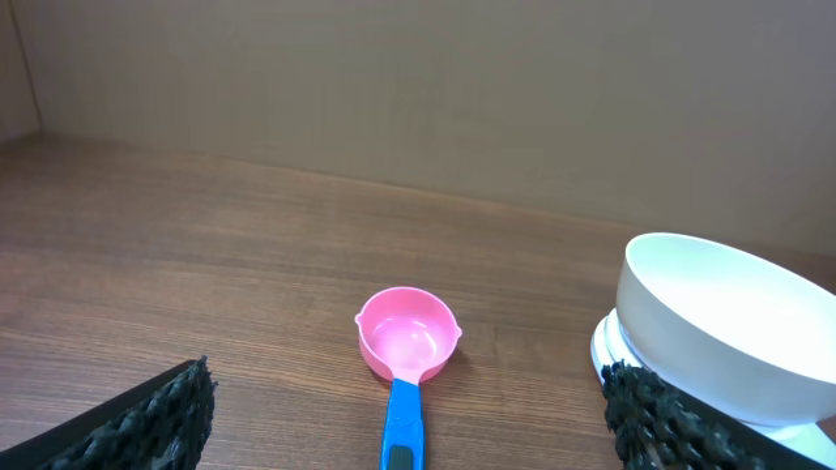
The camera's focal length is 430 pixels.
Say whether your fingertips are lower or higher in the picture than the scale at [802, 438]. In the picture, the fingertips appear higher than the scale at [802, 438].
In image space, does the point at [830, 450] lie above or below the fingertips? In the image, the point at [830, 450] is below the fingertips.
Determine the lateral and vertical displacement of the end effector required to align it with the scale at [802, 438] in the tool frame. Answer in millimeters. To center the scale at [802, 438] on the tool axis, the gripper moves 270 mm right and 186 mm down.
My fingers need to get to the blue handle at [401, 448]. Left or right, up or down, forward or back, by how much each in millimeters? That's 10 mm left, 148 mm down and 96 mm forward.
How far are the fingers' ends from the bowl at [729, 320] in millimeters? That's about 382 mm.
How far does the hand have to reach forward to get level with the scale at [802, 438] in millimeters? That'd be 133 mm.
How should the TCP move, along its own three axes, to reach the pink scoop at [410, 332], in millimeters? In the gripper's frame, the offset from the fingertips to the pink scoop at [410, 332] is 6 mm left, 149 mm down and 204 mm forward.
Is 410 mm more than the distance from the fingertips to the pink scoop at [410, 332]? Yes.
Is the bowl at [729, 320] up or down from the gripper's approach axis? In the end effector's frame, the vertical direction toward the bowl at [729, 320] is down.
